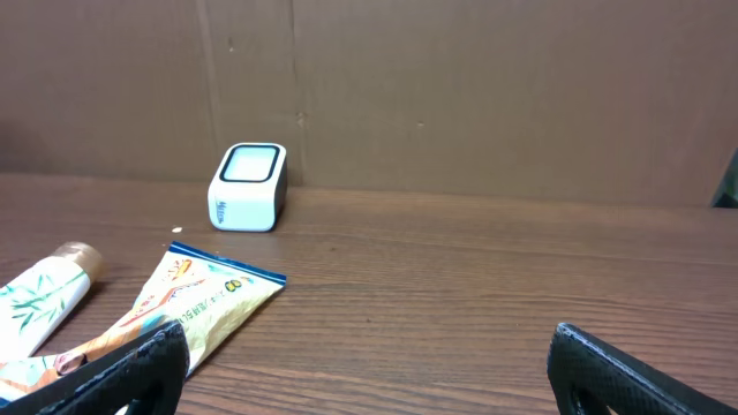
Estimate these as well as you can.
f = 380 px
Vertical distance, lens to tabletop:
10 inches
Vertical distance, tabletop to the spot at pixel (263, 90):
6 inches
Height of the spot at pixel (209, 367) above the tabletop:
0 inches
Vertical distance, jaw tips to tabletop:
7 inches
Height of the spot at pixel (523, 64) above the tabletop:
8 inches
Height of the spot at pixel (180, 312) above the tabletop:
2 inches
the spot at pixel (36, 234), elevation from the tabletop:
0 inches
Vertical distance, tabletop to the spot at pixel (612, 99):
6 inches
